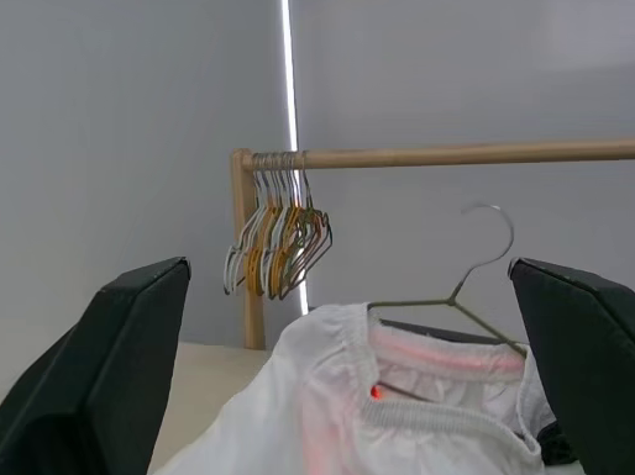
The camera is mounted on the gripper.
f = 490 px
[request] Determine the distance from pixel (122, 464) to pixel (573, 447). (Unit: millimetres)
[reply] 74
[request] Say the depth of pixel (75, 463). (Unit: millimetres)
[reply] 63
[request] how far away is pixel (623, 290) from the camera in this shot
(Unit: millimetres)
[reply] 79
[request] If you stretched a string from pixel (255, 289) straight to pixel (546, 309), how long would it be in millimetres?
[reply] 588
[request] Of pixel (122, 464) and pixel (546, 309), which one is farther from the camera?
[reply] pixel (546, 309)
